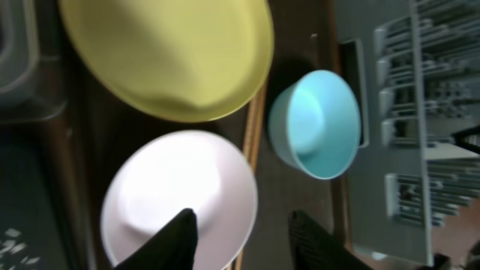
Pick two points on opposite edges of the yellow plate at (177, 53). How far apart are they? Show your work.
Actual size ≈ 17.0 cm
Edge pixels: (84, 61), (271, 61)
Size in the image = 271 - 84 = 187 px
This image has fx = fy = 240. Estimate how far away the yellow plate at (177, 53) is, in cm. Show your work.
Depth = focal length · actual size / size in the image = 240 · 17.0 / 187 = 21.8 cm
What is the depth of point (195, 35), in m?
0.239
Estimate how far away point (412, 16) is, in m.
0.280
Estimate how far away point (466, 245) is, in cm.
62.7
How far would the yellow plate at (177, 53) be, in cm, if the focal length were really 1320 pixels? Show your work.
Depth = focal length · actual size / size in the image = 1320 · 17.0 / 187 = 120.0 cm
